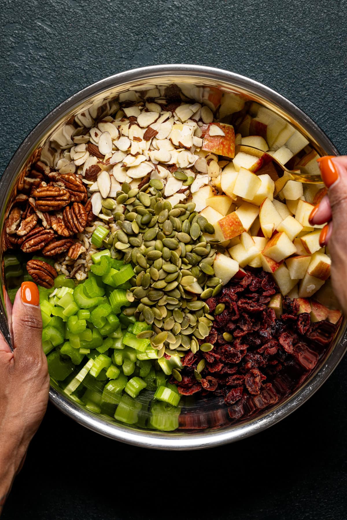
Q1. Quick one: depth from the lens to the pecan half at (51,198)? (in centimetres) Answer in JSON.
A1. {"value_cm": 49.2}

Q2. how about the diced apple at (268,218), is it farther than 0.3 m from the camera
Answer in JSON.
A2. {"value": true}

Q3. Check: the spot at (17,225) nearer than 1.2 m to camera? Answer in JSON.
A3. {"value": true}

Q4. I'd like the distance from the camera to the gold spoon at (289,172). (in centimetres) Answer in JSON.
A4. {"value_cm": 49.1}

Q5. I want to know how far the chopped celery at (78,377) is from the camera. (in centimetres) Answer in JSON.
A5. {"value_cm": 49.4}

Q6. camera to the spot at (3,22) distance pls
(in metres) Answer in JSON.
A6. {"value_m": 0.545}

